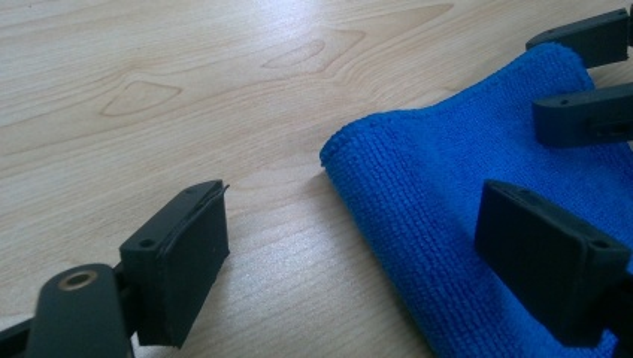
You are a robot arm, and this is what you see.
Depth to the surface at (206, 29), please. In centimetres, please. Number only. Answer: 15.4
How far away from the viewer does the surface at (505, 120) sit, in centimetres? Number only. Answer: 14.8
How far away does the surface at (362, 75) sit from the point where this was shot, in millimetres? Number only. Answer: 158
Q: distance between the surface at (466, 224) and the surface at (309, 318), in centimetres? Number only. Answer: 5.7
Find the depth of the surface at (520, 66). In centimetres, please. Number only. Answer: 15.3
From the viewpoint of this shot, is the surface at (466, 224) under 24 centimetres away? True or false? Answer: true
